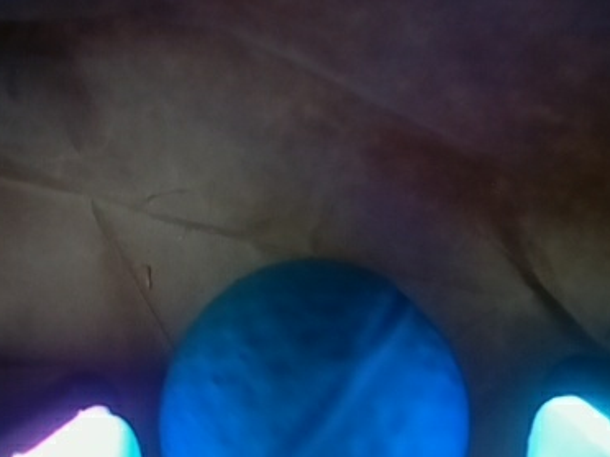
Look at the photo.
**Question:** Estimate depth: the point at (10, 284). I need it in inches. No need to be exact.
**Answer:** The camera is 3 in from the point at (10, 284).

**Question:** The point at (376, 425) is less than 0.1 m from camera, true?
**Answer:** yes

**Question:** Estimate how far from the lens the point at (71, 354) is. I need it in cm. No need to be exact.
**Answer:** Roughly 8 cm.

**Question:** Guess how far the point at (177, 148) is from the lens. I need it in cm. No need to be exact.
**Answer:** That's 9 cm.

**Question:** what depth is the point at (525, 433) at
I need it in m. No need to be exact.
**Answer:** 0.08 m from the camera.

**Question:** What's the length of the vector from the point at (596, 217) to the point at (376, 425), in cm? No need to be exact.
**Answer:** ~5 cm

